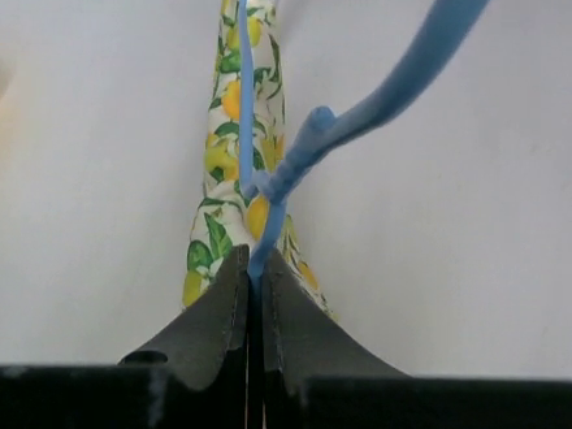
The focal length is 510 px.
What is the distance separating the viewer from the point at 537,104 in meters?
0.406

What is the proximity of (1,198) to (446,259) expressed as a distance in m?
0.319

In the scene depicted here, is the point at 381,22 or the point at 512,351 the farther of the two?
the point at 381,22

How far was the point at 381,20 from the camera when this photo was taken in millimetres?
433

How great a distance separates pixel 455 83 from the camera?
0.409m

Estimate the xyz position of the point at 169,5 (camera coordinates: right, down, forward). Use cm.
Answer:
(-10.0, -17.7, 42.6)

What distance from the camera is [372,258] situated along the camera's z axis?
350 mm

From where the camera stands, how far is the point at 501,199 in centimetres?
37.2

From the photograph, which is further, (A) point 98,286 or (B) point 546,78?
(B) point 546,78

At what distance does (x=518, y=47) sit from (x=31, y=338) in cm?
43.1

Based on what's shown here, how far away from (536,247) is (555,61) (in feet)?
0.544

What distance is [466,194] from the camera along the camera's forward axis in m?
0.373

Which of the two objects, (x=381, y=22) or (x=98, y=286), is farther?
(x=381, y=22)

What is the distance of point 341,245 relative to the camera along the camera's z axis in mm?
352

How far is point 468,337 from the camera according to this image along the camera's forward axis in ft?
1.079

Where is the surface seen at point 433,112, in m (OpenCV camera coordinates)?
(0.113, -0.079, 0.399)

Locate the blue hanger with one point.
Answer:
(406, 70)

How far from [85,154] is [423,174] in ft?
0.824
